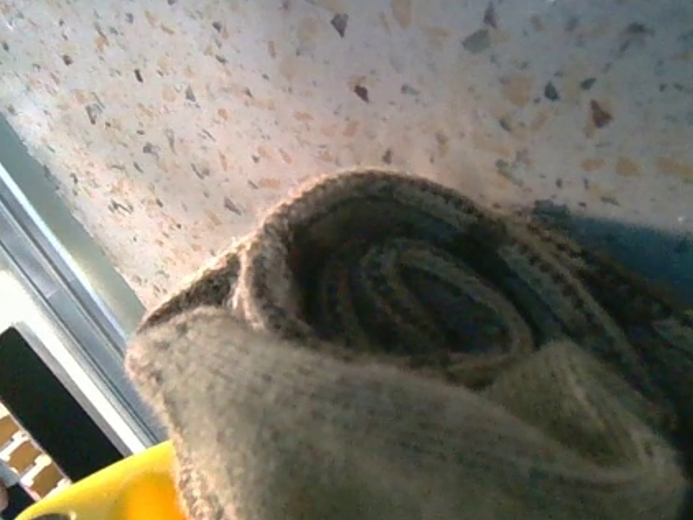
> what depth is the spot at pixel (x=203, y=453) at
5.7 cm
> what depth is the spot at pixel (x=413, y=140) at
7.4 cm
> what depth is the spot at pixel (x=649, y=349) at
6.4 cm
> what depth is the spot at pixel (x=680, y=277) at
6.5 cm
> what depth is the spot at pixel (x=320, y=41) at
7.3 cm
